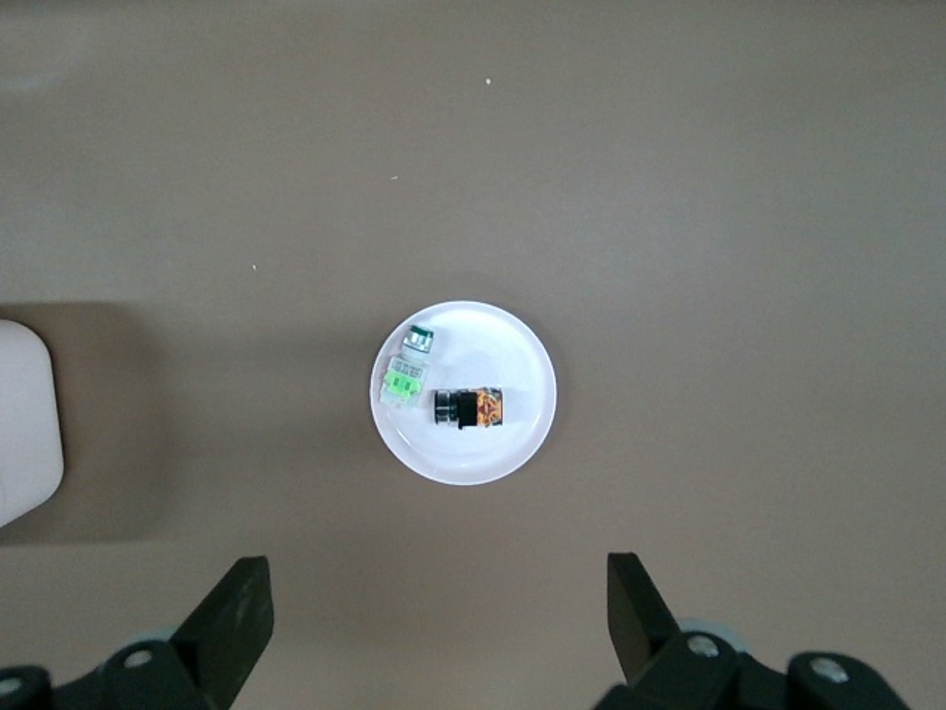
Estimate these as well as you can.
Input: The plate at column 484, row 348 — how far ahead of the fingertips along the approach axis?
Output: Roughly 41.5 centimetres
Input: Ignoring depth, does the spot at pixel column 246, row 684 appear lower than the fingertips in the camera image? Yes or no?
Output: Yes
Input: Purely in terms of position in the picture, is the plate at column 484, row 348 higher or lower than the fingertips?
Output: Higher
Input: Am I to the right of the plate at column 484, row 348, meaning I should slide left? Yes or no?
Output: No
